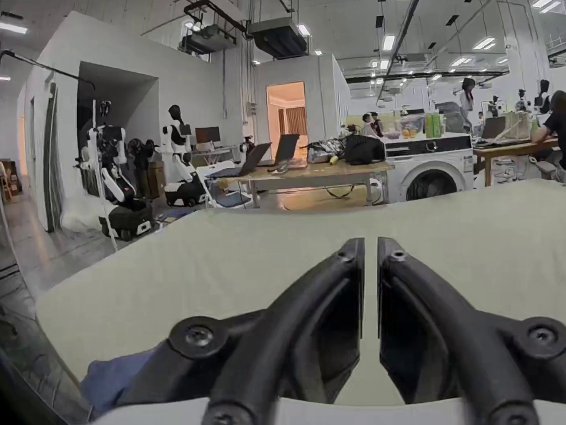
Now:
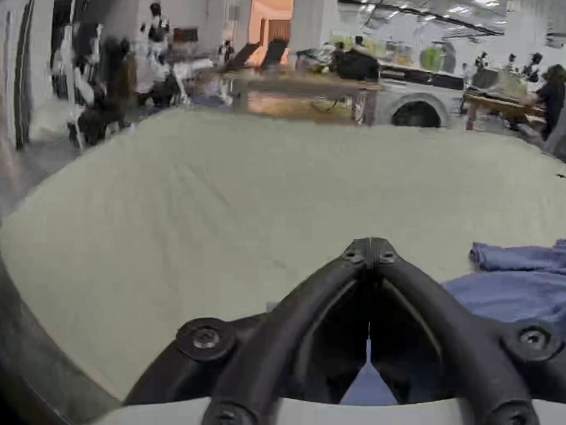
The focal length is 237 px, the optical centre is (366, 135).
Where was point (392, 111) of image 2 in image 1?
[405, 186]
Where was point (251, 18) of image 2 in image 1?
[268, 110]
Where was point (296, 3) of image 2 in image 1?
[307, 91]
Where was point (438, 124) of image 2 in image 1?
[454, 187]
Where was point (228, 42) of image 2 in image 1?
[248, 138]
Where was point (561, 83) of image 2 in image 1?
[564, 108]
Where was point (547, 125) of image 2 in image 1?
[562, 154]
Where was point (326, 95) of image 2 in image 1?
[340, 183]
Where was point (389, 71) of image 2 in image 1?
[394, 148]
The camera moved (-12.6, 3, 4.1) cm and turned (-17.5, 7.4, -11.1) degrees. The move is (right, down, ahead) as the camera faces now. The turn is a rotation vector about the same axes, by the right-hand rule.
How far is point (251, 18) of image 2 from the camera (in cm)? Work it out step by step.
Same point in image 1: (268, 110)
Lens distortion: too large to triangulate
Depth ≈ 524.7 cm
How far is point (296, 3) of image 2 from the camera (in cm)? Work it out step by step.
Same point in image 1: (307, 91)
Lens distortion: too large to triangulate
Depth ≈ 530.6 cm
